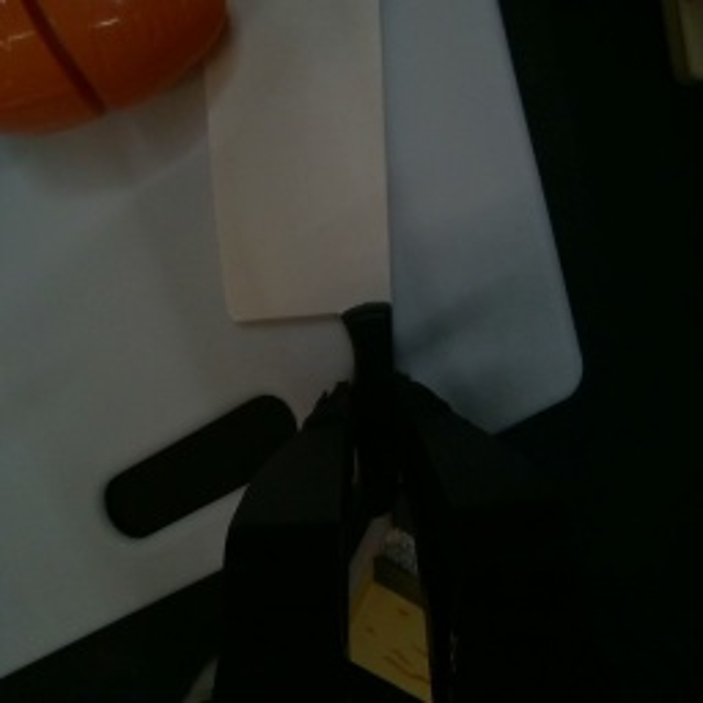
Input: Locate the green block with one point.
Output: Not in view.
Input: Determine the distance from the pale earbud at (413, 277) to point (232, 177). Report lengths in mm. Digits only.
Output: Not found.
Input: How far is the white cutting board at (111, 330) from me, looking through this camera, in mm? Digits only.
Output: 143
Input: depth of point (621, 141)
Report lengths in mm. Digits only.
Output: 142
